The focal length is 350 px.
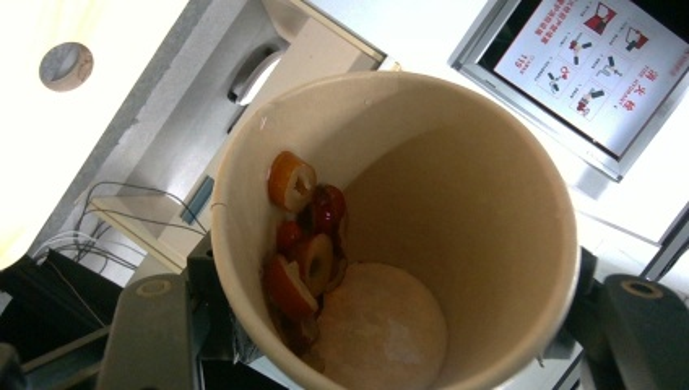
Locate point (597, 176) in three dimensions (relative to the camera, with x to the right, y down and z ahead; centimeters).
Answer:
(101.3, -7.4, 139.9)

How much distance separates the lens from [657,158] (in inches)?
54.31

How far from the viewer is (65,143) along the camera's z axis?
0.366m

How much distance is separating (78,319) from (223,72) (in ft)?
3.899

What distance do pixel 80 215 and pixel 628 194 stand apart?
2.229 metres

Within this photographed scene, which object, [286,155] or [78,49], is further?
[78,49]

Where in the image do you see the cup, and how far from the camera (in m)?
(455, 186), 0.112 m

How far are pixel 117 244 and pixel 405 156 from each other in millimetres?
1928

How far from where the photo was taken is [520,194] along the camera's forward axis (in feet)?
0.281

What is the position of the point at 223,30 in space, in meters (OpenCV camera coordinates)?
(-0.513, -0.704, 1.500)

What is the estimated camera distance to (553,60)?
4.336 ft

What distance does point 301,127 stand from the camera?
96mm

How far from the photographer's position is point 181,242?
143.3 centimetres

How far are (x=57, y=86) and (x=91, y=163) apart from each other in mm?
1199

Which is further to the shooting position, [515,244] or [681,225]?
[681,225]

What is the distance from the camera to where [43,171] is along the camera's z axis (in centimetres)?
36.2

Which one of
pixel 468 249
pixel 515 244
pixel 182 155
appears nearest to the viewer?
pixel 515 244

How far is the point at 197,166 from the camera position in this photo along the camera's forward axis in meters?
2.111
